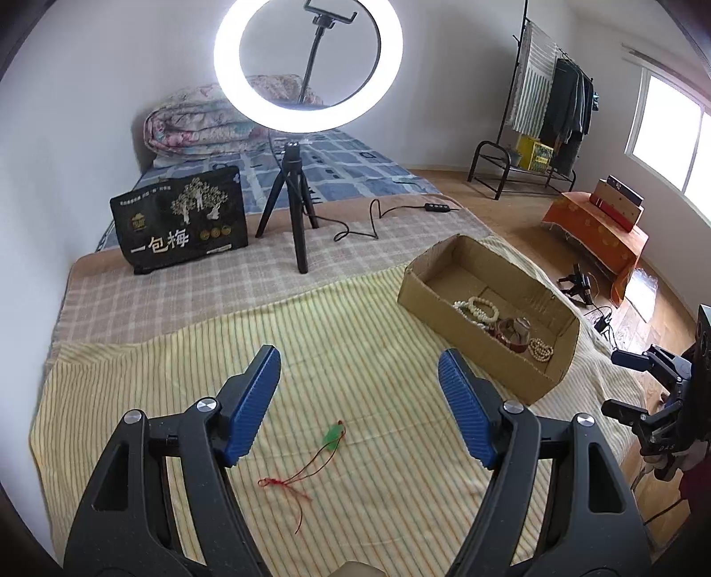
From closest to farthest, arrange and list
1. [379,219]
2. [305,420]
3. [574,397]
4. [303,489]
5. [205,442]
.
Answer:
1. [205,442]
2. [303,489]
3. [305,420]
4. [574,397]
5. [379,219]

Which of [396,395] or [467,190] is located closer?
[396,395]

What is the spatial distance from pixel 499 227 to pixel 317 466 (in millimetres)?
1526

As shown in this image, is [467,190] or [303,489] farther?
[467,190]

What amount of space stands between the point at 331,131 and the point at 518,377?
1474 millimetres

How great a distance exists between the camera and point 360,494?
0.199 metres

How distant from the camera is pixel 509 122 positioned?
1495 millimetres

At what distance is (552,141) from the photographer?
177.5 centimetres

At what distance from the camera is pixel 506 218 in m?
1.511

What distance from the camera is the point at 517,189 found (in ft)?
6.654

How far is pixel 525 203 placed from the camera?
1836 mm

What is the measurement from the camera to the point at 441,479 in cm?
21.3

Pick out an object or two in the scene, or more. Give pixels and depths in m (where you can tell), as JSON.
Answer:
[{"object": "red cord", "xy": [277, 482]}, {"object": "black printed bag", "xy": [182, 225], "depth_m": 0.375}, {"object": "switch", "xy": [433, 207], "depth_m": 0.649}, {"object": "small bead bracelet", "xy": [540, 348]}, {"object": "tripod", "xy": [296, 213], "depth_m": 0.408}]

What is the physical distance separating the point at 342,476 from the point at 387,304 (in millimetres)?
241

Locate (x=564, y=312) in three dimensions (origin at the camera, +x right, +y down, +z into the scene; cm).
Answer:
(33.1, 5.1, 34.2)

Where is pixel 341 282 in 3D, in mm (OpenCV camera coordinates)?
(-22, 3, 405)

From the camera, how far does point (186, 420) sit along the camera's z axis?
0.207ft

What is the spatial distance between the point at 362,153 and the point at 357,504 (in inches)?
44.73
